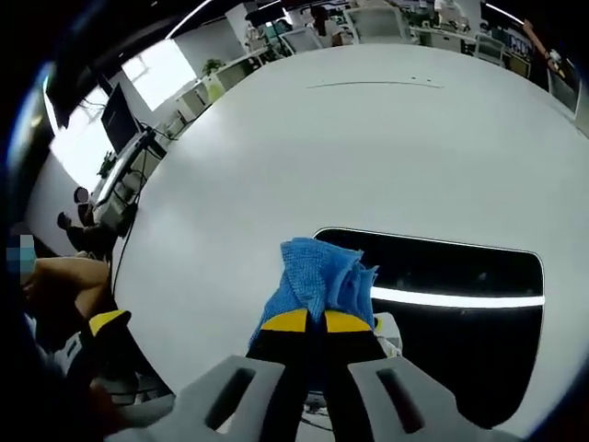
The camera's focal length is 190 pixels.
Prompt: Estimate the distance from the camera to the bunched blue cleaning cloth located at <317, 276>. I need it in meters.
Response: 0.111 meters

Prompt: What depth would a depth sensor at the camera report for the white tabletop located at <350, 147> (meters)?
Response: 0.220 meters

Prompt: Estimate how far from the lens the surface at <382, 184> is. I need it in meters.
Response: 0.178 meters

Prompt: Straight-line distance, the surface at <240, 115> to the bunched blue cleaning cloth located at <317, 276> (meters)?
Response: 0.455 meters

